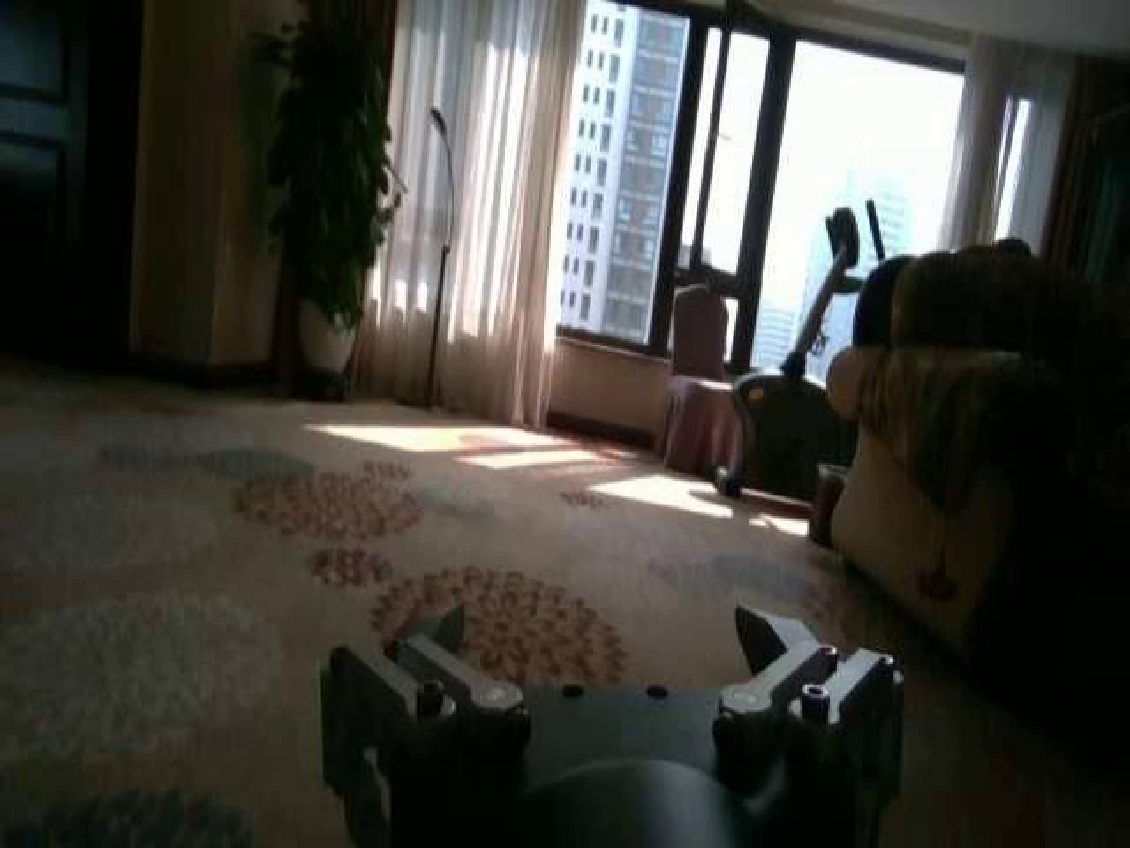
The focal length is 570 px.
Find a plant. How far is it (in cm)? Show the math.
Location: (327, 159)
Endpoints: (268, 168), (390, 159)
Size in the image = √((390 − 268)² + (168 − 159)²) = 122 px
Physical size ≈ 63.8 cm
Depth = focal length × physical size ÷ size in the image = 570 × 63.8 ÷ 122 = 298.1 cm
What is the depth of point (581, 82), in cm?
382.3
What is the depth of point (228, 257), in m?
3.081
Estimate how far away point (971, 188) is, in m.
3.769
